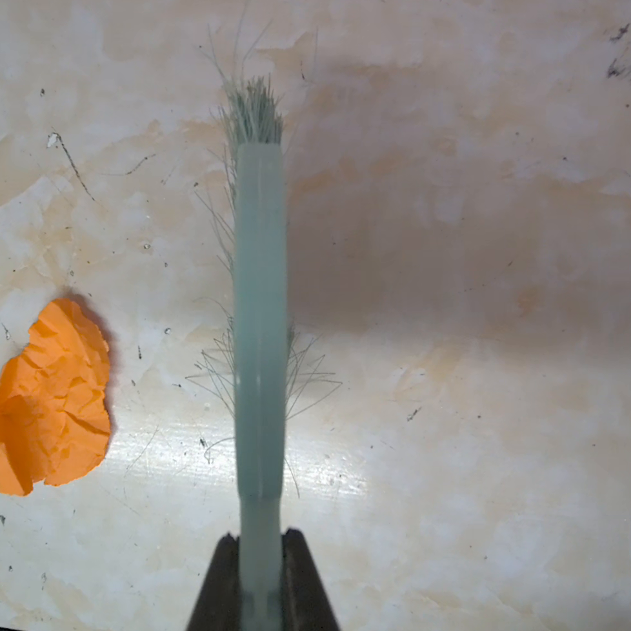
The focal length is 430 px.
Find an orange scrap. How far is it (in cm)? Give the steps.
Position in the image: (43, 420)
Endpoints: (41, 312), (43, 479)
Span in the image = √((43 − 41)² + (479 − 312)²) = 167 px
True span ≈ 7.8 cm
Depth = focal length × true span ÷ span in the image = 430 × 7.8 ÷ 167 = 20.1 cm
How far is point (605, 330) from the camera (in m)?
0.204
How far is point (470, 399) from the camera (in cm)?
20.9
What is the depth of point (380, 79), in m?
0.201
